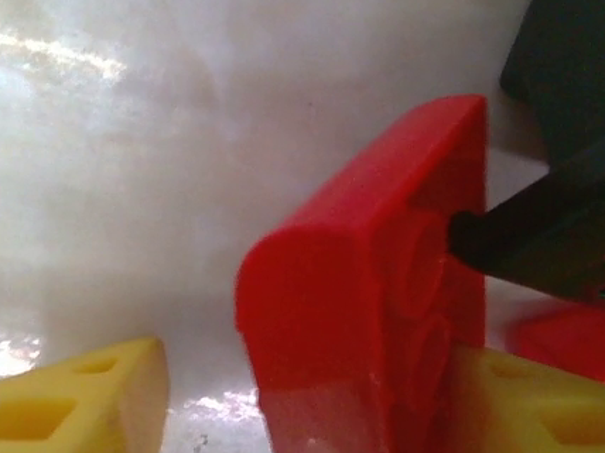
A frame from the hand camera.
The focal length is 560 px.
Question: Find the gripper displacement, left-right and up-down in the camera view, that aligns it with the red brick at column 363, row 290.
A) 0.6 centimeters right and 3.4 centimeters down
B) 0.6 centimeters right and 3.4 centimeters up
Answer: B

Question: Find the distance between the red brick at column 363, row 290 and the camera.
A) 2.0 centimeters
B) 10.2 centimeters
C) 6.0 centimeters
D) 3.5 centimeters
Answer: C

